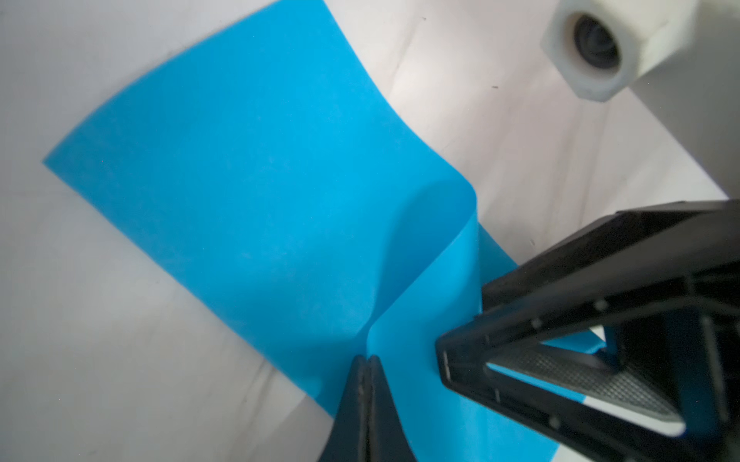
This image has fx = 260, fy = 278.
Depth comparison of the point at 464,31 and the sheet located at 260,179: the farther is the point at 464,31.
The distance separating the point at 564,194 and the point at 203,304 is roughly 17.5 centimetres.
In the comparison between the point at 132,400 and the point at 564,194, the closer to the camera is the point at 132,400.
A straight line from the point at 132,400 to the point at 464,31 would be 18.9 centimetres long.
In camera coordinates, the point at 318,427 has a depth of 9.2 centimetres.
